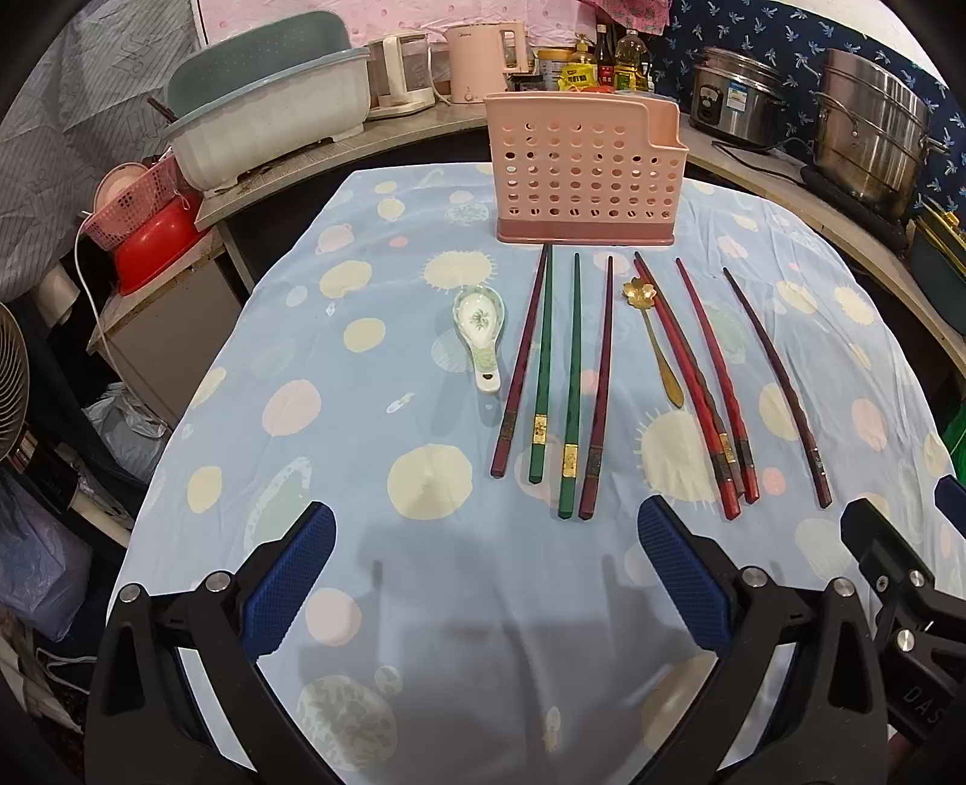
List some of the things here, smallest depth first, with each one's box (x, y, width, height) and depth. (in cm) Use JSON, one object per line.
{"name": "dark red chopstick", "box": [635, 252, 105, 268], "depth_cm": 17.1}
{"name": "dark red chopstick", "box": [635, 252, 105, 243], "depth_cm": 17.5}
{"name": "dark red chopstick", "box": [676, 258, 84, 246], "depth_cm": 17.9}
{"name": "green chopstick", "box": [558, 254, 24, 265], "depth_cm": 17.9}
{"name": "dark red chopstick", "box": [578, 256, 35, 264], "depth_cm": 17.9}
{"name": "dark red chopstick", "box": [490, 243, 60, 235], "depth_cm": 20.3}
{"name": "green chopstick", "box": [529, 245, 24, 239], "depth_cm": 21.7}
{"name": "gold metal spoon", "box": [623, 278, 61, 130], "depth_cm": 26.8}
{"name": "white ceramic spoon", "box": [453, 284, 52, 108], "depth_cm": 27.8}
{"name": "pink plastic basket", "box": [485, 92, 203, 153], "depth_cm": 27.8}

